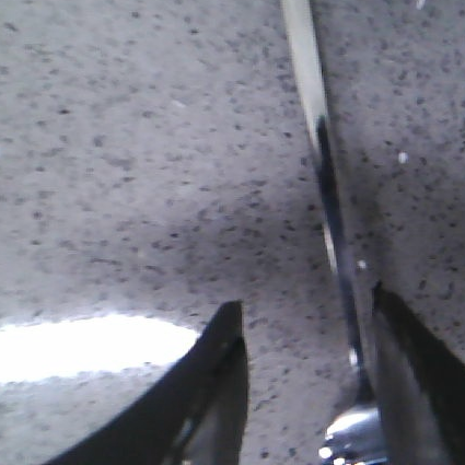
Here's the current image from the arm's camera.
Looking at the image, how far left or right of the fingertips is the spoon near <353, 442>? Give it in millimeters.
14 millimeters right
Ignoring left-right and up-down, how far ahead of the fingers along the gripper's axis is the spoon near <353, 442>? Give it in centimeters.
3.9 centimeters
